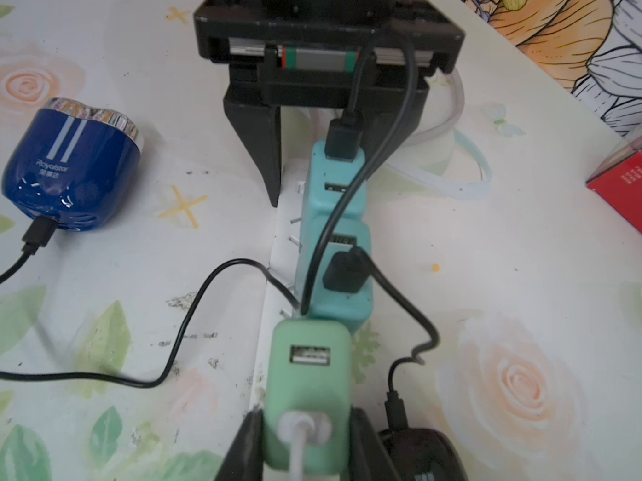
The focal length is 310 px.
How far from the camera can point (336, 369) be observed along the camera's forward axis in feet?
0.27

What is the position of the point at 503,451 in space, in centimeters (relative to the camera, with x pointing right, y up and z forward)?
(10.5, -11.4, 18.3)

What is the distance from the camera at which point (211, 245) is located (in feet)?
0.61

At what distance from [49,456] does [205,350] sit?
0.247ft

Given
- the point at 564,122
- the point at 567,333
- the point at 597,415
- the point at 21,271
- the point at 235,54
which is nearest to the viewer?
the point at 235,54

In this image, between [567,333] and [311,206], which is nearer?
[311,206]

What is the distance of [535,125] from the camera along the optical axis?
0.33 metres

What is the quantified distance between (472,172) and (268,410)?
0.26m

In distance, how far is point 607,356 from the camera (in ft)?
0.76

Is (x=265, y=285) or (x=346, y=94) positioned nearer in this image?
(x=346, y=94)

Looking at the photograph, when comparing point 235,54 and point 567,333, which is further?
point 567,333

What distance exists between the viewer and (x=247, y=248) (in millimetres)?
191

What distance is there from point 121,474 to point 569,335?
286 millimetres

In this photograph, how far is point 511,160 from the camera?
29.4cm

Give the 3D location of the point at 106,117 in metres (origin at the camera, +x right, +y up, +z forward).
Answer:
(-0.121, 0.065, 0.169)

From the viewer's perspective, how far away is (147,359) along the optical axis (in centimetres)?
15.3

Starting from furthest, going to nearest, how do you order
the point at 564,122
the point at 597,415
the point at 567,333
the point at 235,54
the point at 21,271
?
1. the point at 564,122
2. the point at 567,333
3. the point at 597,415
4. the point at 21,271
5. the point at 235,54

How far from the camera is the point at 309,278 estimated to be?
0.354 ft

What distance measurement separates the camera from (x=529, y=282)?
0.789ft

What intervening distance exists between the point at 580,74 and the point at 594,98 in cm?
3.2

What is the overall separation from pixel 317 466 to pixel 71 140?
0.603 feet

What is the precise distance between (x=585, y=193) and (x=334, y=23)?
306 millimetres

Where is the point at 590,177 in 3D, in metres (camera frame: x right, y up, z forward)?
(0.256, 0.056, 0.311)
